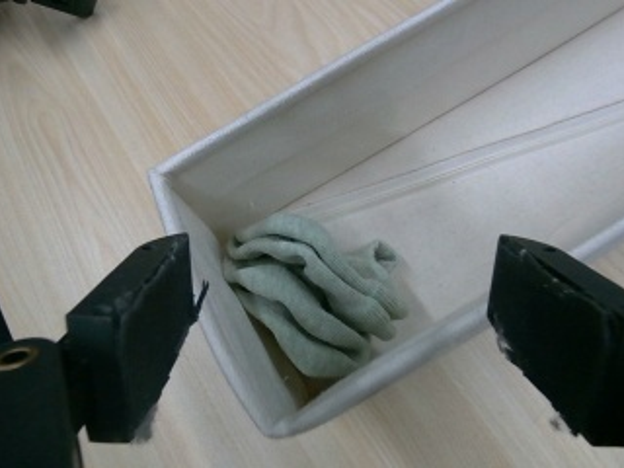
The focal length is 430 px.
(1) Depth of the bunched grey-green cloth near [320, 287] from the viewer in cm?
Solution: 19.6
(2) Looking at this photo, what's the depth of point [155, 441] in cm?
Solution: 21.6
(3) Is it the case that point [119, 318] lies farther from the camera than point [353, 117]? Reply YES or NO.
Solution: NO
